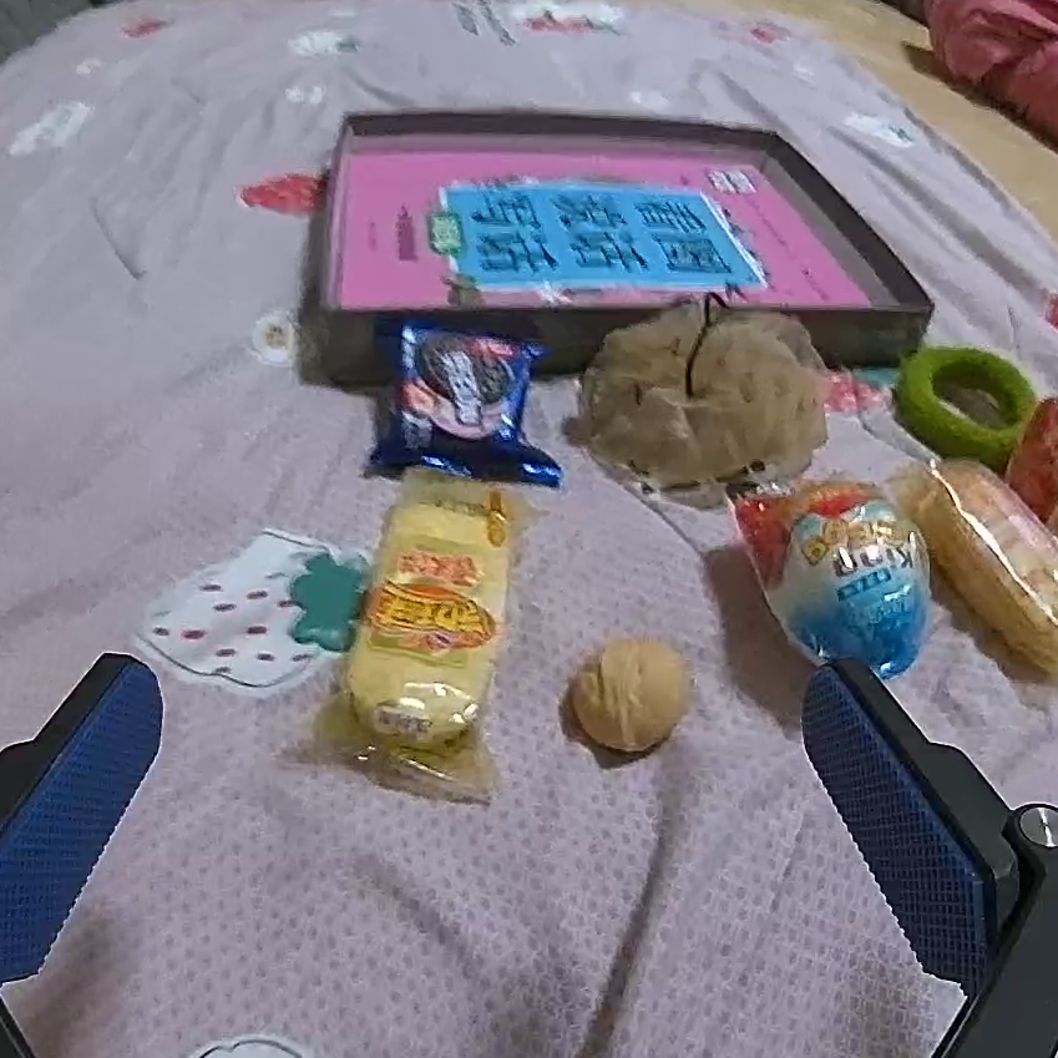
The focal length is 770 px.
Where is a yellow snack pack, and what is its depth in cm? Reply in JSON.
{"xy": [428, 633], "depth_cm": 20.5}
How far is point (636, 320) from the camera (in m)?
0.329
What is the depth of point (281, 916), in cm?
16.0
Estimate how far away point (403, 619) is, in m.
0.207
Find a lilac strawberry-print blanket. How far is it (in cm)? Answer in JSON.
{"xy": [5, 420], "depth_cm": 27.8}
